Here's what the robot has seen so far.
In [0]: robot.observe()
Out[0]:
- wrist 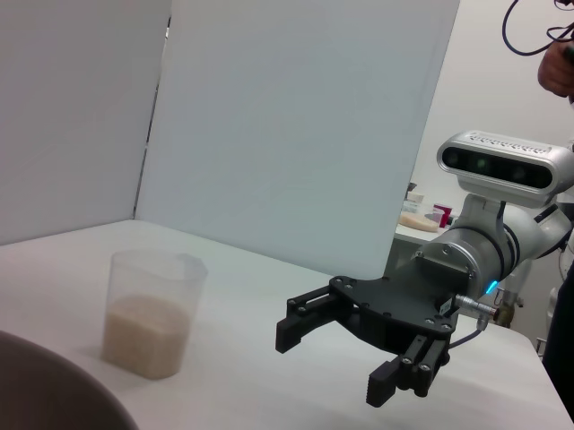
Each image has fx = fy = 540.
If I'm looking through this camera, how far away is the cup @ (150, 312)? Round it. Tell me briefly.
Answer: It's roughly 37 cm from the lens.
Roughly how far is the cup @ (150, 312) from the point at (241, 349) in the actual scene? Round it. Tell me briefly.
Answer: I get 13 cm.
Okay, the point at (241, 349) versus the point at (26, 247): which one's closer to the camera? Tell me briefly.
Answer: The point at (241, 349) is in front.
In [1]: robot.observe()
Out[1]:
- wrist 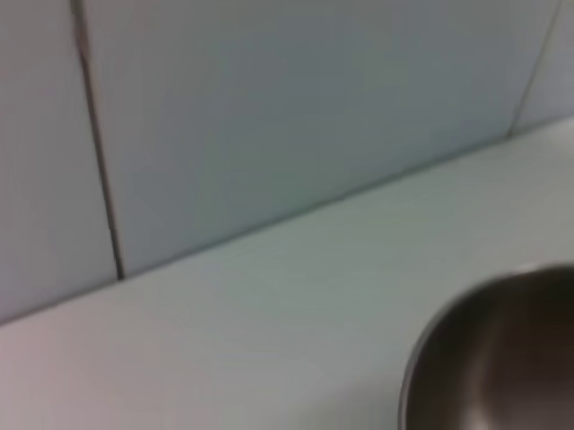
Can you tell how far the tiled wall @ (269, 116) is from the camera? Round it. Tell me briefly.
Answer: It's about 35 cm away.
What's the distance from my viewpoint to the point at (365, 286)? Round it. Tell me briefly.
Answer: The camera is 37 cm from the point at (365, 286).
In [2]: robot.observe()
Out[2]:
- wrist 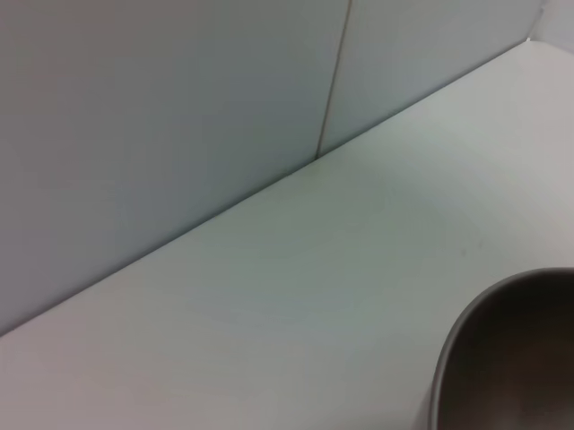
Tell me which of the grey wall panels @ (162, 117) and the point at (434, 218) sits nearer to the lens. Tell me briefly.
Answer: The grey wall panels @ (162, 117) are closest.
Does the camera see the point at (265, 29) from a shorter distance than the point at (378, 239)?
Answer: yes
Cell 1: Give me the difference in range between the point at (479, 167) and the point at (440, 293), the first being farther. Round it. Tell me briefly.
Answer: About 13 cm.
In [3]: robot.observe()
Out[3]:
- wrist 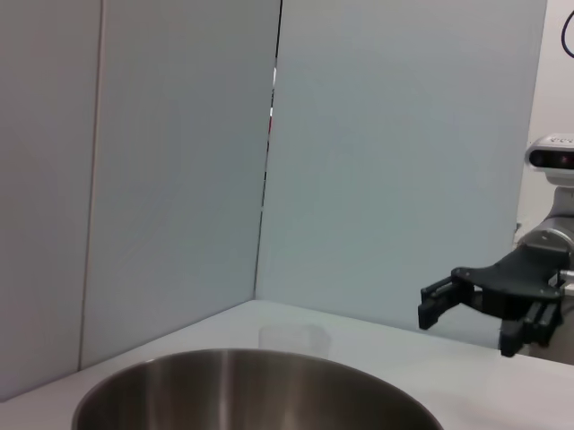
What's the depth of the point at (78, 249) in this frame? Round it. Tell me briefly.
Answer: I'd say 56 cm.
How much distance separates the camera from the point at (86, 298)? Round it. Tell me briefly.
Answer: I'd say 58 cm.
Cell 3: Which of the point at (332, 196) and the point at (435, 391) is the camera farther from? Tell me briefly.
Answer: Farther: the point at (332, 196)
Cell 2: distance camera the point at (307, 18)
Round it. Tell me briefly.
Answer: Roughly 33 cm from the viewpoint.
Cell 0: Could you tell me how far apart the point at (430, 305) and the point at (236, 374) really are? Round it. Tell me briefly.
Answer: Close to 17 cm.
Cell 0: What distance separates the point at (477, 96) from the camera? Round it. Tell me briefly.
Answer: The camera is 232 cm from the point at (477, 96).
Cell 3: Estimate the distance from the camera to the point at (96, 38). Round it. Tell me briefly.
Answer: About 54 cm from the camera.
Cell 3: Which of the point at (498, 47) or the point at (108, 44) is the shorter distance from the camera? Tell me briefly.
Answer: The point at (108, 44) sits closer.
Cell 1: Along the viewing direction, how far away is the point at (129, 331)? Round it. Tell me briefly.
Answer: It's roughly 33 cm from the lens.
